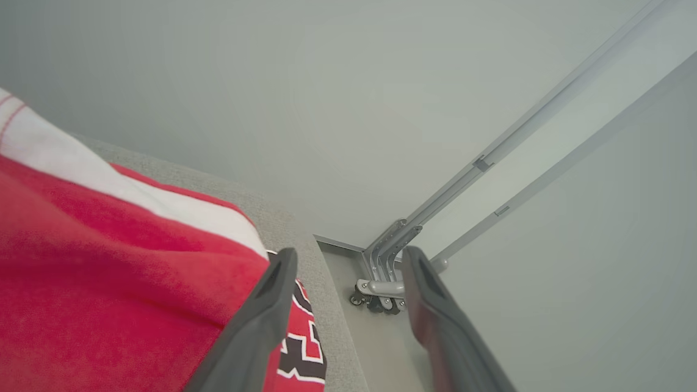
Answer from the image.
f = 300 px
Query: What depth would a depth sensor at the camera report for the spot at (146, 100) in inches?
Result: Approx. 18.4 inches.
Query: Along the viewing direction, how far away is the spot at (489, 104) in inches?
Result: Approx. 24.1 inches.
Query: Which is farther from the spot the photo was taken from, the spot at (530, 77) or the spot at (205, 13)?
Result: The spot at (530, 77).
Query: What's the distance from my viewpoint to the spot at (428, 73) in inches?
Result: Approx. 21.5 inches.
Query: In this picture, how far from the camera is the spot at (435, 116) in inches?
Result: Approx. 24.0 inches.
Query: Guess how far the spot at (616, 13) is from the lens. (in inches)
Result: Approx. 21.1 inches.
